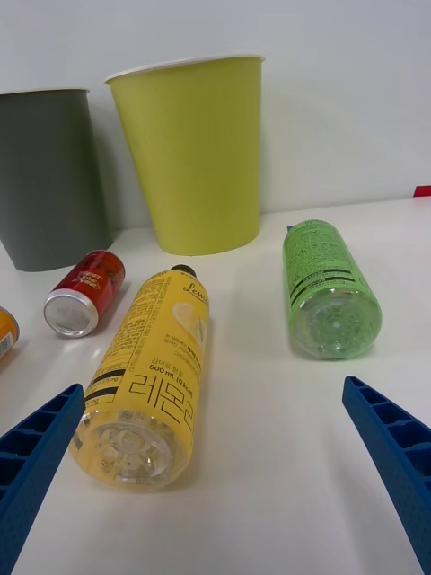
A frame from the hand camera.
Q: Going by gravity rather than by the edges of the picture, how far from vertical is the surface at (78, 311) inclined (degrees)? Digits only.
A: 1
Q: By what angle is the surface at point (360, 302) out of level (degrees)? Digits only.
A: 87
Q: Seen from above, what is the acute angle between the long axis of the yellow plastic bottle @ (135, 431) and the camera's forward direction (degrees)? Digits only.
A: 12
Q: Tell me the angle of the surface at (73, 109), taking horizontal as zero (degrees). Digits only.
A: 80
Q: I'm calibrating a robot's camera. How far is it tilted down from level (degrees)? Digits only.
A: 27
